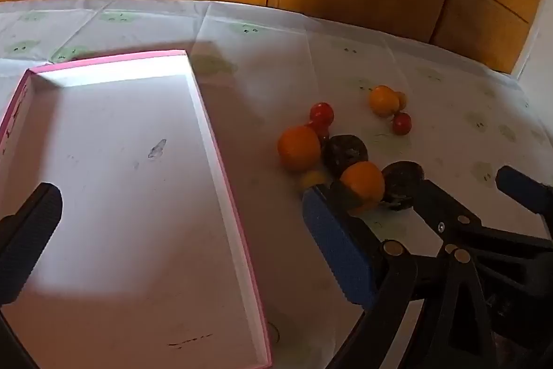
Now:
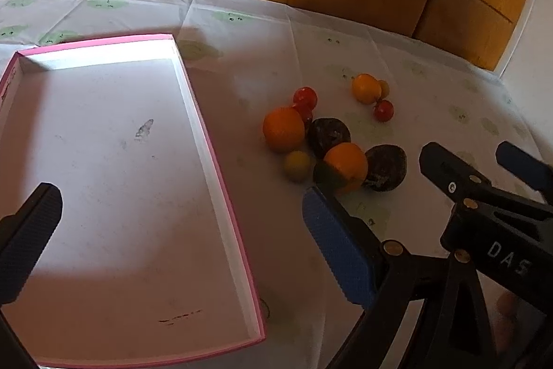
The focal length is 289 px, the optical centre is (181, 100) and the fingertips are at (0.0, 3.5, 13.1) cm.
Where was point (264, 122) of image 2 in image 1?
[279, 141]
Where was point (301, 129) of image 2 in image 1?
[317, 147]
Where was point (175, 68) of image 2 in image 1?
[189, 85]
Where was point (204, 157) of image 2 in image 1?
[217, 178]
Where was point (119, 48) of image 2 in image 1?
[131, 64]
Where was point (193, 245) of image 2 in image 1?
[203, 268]
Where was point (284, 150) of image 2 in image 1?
[299, 170]
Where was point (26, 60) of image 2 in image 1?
[38, 77]
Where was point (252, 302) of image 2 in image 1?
[260, 326]
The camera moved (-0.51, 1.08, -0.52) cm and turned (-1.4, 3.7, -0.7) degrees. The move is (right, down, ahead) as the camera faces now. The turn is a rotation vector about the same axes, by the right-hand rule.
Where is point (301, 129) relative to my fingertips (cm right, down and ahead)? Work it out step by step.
In image 1: (317, 147)
Lens distortion: too large to triangulate
Estimated depth: about 22.9 cm
Right of the camera: about 10.1 cm
Down from the camera: about 2.5 cm
Offset = (right, down, depth) - fingertips = (10.1, 2.5, 22.9) - (0.0, 3.5, 13.1) = (10.1, -1.0, 9.8) cm
Between the fingers? no
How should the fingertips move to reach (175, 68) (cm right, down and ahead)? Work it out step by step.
In image 1: (189, 85)
Lens distortion: small
Without the rotation = (189, 85) rotated by (1.4, -3.7, 0.7) degrees = (171, 78)
Shift in y = 78 - 68 = 10 px
Pixels from centre = 78 - 100 = -22 px
Depth = (focal length * move down - pixels from centre * move ahead) / shift = (289 * 1.08 - (-22) * (-0.52)) / 10 = (312.12 - 11.44) / 10 = 300.68 / 10 = 30.1 cm
Right of the camera = (x - centre x) * depth / focal length = (175 - 181) * 30.1 / 289 = -0.6 cm
Down from the camera = (y - centre y) * depth / focal length = (68 - 100) * 30.1 / 289 = -3.3 cm
Offset = (right, down, depth) - fingertips = (-0.6, -3.3, 30.1) - (0.0, 3.5, 13.1) = (-0.6, -6.8, 17.0) cm
Between the fingers? no
